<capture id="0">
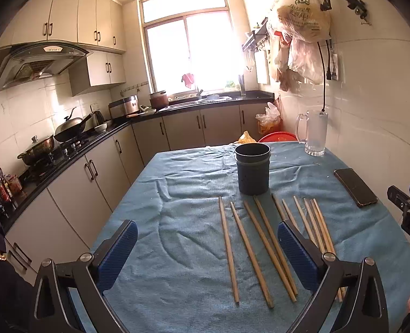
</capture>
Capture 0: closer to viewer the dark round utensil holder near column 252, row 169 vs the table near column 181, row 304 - the table
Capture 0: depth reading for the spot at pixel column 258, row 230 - 27.9 centimeters
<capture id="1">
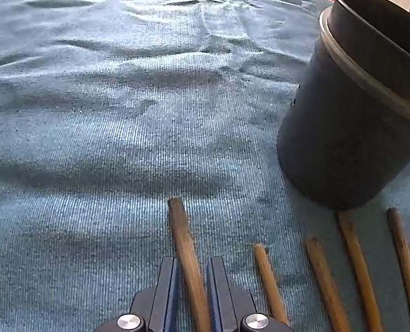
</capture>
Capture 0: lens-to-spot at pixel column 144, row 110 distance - 186.9 centimeters
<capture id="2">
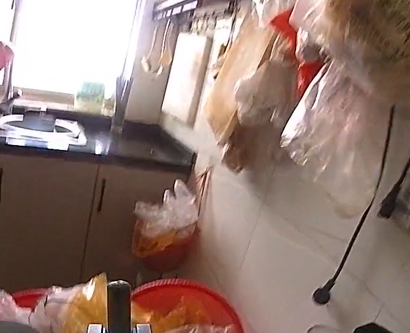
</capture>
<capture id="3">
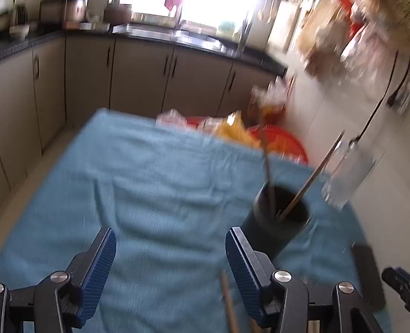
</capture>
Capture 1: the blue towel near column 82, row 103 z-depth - 17.2 centimeters
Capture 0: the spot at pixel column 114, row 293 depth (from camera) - 18.3 centimeters
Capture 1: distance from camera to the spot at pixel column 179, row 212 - 14.0 centimeters
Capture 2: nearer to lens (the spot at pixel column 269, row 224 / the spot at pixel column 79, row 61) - the spot at pixel column 269, row 224
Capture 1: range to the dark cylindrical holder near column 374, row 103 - 9.6 centimeters
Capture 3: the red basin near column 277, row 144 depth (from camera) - 98.4 centimeters
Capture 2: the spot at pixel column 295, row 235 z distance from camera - 81.1 centimeters
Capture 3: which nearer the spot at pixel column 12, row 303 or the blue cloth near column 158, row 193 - the spot at pixel column 12, row 303
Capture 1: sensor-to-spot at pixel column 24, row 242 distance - 11.9 centimeters
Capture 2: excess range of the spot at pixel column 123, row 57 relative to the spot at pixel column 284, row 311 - 97.7 centimeters
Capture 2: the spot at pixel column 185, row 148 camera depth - 149.7 centimeters
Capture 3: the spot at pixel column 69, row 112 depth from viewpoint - 145.3 centimeters
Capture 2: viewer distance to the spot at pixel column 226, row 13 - 127.3 centimeters
